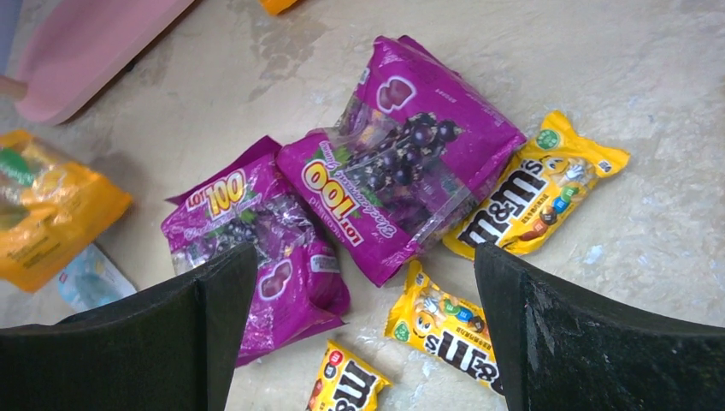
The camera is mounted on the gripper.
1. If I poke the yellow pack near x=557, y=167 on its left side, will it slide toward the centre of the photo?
no
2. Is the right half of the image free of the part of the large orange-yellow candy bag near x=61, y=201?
yes
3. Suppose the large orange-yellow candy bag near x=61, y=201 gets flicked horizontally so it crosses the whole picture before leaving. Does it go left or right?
right
